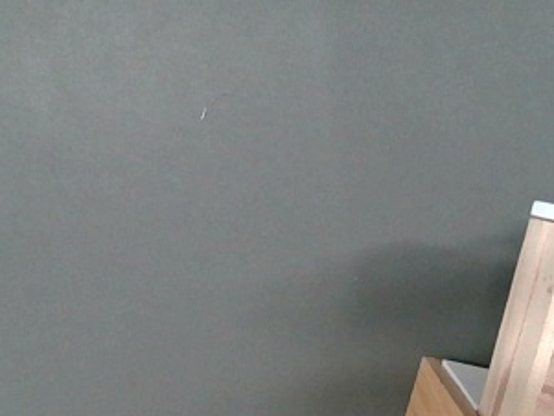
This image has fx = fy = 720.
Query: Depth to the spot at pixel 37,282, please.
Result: 55.7 cm
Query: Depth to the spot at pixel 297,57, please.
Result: 54.1 cm
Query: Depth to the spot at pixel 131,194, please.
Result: 55.0 cm
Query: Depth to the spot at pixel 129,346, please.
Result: 56.3 cm
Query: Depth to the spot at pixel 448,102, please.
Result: 54.4 cm
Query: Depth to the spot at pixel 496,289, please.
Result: 55.8 cm
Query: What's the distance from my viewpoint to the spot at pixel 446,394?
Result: 48.2 cm
